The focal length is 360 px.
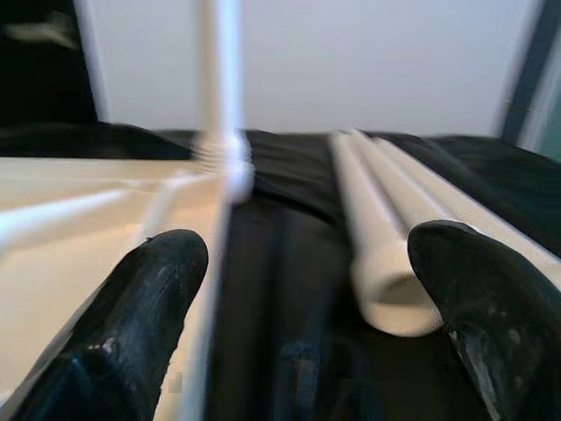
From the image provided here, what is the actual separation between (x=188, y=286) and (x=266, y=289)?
13.7cm

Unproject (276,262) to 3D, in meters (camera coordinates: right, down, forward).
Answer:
(-0.002, 0.041, 0.247)

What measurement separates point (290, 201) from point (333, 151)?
198 mm

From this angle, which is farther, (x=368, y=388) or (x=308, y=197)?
(x=308, y=197)

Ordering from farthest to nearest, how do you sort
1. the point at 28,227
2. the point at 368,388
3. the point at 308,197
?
1. the point at 308,197
2. the point at 28,227
3. the point at 368,388

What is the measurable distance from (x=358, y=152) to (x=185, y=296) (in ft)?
1.47

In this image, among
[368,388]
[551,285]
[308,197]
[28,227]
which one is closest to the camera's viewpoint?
[551,285]

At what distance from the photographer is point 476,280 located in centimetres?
7.2

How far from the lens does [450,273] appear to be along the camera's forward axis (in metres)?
0.08

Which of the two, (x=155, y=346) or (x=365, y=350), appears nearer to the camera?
(x=155, y=346)

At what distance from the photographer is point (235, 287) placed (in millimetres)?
219

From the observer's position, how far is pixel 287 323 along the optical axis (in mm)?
190

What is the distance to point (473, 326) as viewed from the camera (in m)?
0.07

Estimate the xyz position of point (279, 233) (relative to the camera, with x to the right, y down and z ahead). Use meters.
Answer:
(0.000, 0.024, 0.288)

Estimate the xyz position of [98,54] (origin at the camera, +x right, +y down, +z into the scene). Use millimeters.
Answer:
(-333, -276, 655)

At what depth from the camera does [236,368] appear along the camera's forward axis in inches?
6.42

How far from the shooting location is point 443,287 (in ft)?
0.27

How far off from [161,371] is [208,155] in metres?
0.30

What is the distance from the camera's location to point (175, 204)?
0.979 feet

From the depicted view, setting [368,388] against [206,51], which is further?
[206,51]

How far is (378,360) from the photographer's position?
0.550ft

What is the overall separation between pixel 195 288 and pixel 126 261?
0.076ft
